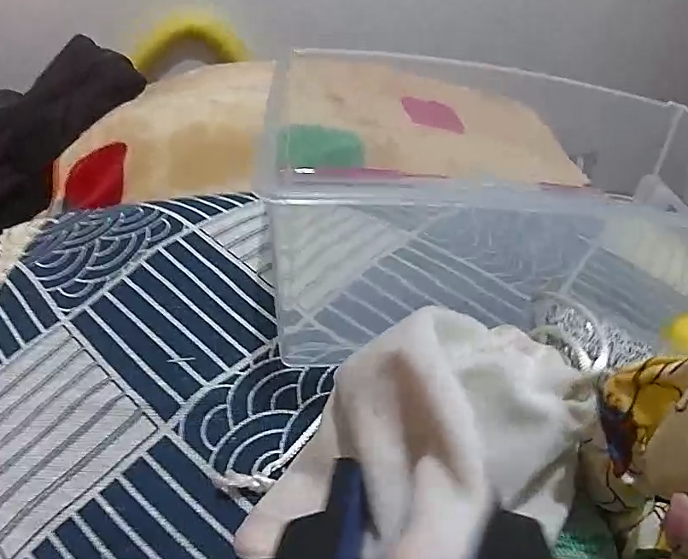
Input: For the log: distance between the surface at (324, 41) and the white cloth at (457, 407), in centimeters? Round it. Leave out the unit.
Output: 149
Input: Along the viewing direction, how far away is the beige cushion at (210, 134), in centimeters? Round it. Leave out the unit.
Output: 51
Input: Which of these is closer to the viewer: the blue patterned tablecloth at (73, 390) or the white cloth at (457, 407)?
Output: white cloth
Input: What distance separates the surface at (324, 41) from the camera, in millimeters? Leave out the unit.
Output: 1414
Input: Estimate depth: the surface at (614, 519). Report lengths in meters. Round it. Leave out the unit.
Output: 0.11
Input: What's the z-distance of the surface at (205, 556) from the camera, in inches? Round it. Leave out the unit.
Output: 5
